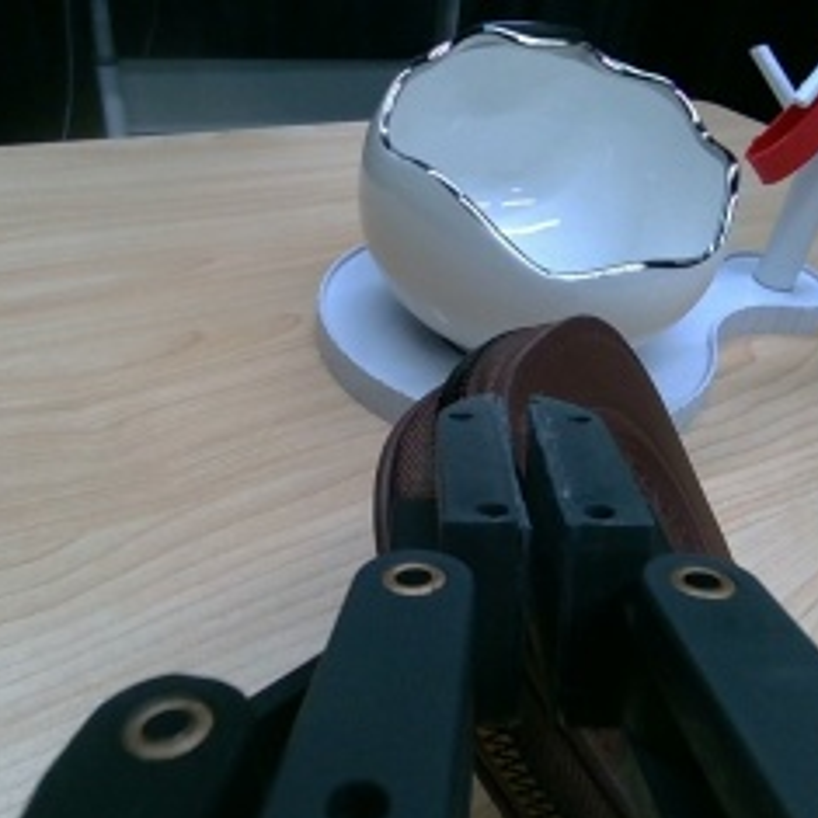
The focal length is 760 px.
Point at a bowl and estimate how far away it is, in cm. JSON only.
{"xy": [548, 189], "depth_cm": 32.6}
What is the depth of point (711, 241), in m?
0.257
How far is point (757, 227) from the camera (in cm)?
47.1
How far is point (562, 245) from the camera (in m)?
0.324
